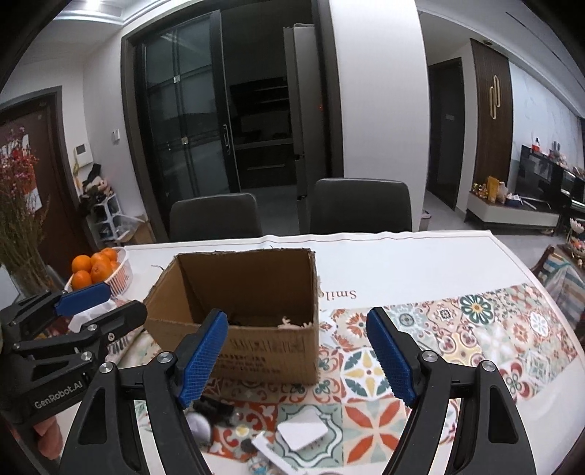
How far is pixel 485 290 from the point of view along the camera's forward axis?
0.39m

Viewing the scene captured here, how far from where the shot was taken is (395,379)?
67mm

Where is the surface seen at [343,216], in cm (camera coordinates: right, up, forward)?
(17.3, 12.7, 79.5)

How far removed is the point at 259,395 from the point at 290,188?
3.21 metres

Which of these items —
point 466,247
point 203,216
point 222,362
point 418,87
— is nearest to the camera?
point 222,362

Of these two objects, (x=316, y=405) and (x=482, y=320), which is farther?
(x=482, y=320)

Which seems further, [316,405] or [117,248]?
[117,248]

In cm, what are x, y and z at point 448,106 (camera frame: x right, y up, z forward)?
(206.3, 196.2, 203.5)

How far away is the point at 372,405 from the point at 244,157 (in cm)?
342.0

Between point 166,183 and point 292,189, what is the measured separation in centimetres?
199.7

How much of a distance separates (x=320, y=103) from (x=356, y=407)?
62.69 inches

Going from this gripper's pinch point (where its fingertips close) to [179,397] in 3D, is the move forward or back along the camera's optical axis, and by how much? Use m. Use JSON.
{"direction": "back", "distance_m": 0.073}

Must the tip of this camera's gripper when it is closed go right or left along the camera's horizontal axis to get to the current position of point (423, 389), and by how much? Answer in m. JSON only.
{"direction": "right", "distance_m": 0.038}

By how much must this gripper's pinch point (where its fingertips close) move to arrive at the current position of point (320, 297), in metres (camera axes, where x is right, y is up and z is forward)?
(0.050, -0.057, 0.321)

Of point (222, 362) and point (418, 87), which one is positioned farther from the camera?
point (418, 87)

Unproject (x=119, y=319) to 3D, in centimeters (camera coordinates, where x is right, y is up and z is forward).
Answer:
(-10.9, -4.2, 10.3)

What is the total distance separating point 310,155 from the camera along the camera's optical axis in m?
1.50

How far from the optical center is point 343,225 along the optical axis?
80.1cm

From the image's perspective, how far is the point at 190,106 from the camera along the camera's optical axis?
120.7 centimetres

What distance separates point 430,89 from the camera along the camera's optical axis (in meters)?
2.27

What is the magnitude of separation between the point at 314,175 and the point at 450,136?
2.30 meters

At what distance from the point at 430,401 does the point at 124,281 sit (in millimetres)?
692

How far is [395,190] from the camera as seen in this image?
745mm

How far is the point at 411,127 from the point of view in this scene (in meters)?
1.12

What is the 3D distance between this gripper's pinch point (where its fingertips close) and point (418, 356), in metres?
0.08

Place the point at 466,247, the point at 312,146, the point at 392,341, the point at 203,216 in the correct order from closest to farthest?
1. the point at 392,341
2. the point at 466,247
3. the point at 203,216
4. the point at 312,146

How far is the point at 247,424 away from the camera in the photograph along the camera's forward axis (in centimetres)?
24.2
